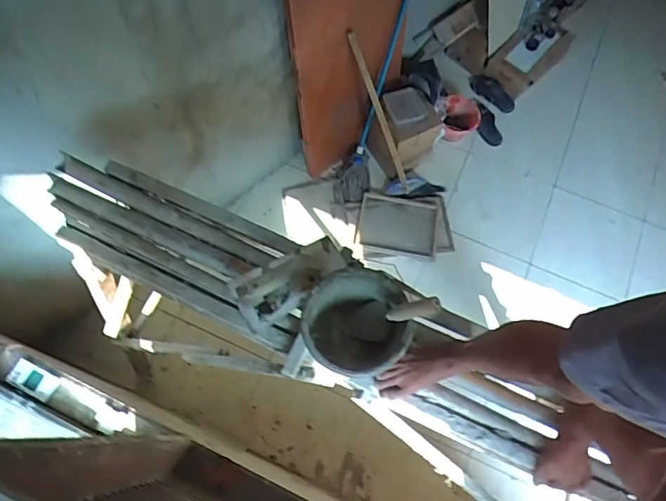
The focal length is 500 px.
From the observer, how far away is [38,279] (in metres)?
1.766

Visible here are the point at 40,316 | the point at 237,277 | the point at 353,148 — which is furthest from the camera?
the point at 353,148

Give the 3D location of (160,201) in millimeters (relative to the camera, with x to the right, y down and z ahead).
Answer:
(-438, -124, 1257)

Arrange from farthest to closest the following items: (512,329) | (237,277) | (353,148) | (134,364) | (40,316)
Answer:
(353,148), (134,364), (40,316), (237,277), (512,329)

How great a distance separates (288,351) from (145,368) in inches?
49.08

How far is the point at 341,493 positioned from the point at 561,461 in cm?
119.0

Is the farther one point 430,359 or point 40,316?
point 40,316

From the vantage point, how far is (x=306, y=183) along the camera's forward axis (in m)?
2.404

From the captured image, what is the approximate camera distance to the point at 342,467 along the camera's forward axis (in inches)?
81.69

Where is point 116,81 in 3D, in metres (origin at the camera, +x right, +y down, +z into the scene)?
(-0.623, -0.485, 1.422)

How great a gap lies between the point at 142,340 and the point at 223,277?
61.3 cm

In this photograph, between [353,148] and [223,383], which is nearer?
[223,383]

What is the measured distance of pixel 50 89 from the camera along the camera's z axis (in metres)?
1.314

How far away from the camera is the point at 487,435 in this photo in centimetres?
111.4

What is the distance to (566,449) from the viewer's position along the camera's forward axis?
105.0 cm

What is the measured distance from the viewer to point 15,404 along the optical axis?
127.7 centimetres

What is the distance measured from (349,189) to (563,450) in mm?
1544

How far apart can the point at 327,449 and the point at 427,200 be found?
1.238 metres

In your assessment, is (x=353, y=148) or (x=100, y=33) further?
(x=353, y=148)

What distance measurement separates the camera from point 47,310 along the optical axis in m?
1.869

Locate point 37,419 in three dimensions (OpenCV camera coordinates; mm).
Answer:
(-746, 425, 1250)

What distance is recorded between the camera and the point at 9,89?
124.4cm

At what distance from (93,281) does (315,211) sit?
1.183m
